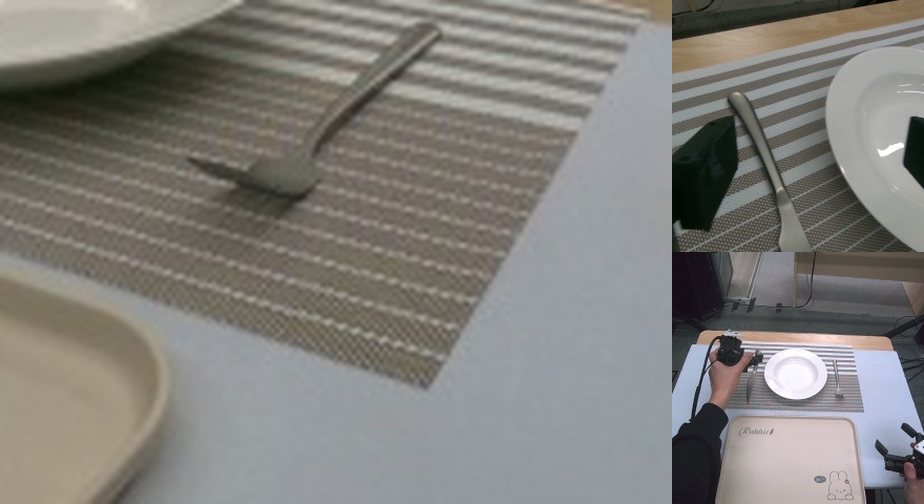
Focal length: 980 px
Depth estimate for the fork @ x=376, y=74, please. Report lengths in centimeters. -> 38.5
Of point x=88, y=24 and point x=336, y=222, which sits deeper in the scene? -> point x=88, y=24
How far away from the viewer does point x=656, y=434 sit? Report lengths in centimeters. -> 22.9
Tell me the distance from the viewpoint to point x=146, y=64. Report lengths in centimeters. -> 39.4
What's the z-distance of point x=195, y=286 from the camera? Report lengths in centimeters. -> 26.8
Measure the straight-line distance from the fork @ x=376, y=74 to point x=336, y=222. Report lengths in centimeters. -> 10.5
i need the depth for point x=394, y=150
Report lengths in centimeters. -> 34.0
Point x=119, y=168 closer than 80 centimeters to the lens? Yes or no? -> Yes.
